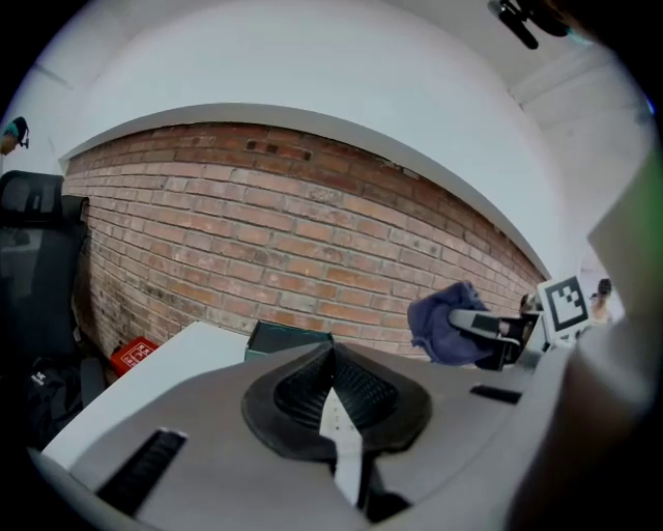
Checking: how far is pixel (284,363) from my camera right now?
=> approximately 76 millimetres
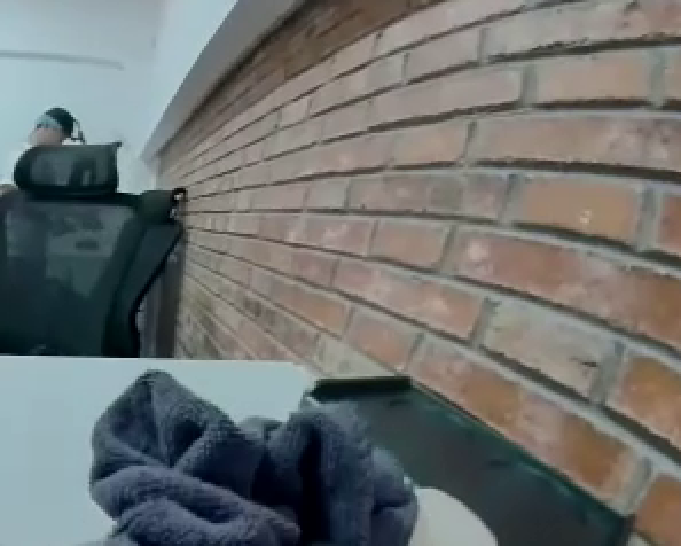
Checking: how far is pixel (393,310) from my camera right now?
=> approximately 444 millimetres
